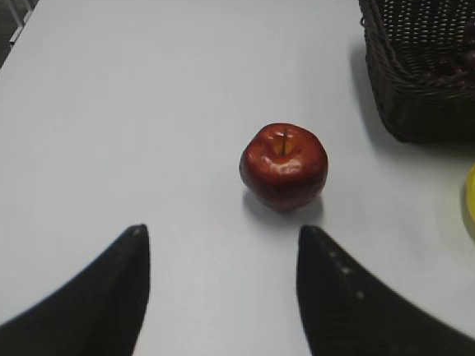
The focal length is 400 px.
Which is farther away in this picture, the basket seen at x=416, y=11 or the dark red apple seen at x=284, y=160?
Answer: The basket.
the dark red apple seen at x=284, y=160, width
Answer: Approx. 7.3 cm.
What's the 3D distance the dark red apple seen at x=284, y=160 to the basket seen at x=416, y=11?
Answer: Approx. 29.0 cm.
